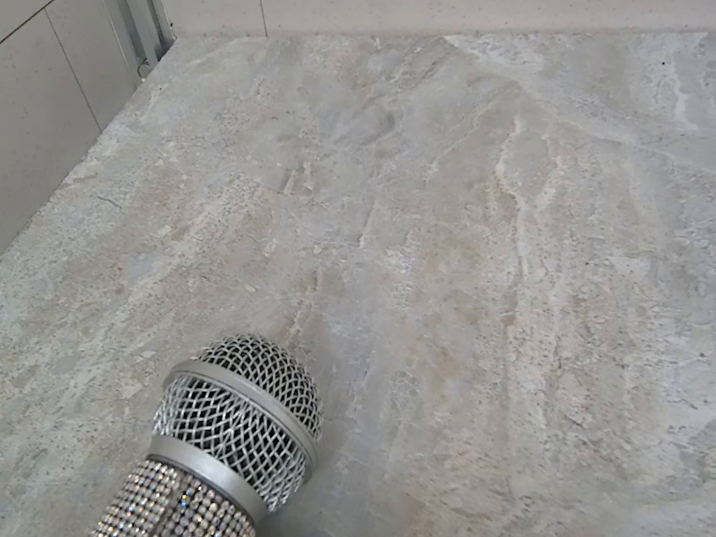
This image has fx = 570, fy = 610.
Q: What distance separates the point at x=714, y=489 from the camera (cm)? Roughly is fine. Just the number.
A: 17
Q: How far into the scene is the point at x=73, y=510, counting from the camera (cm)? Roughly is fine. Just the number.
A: 18
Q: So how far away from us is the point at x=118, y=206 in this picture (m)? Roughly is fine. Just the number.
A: 0.29
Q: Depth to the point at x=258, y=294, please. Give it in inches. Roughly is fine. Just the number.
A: 9
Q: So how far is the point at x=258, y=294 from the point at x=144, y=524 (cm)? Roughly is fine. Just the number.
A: 12
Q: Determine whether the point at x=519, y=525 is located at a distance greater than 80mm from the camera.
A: yes
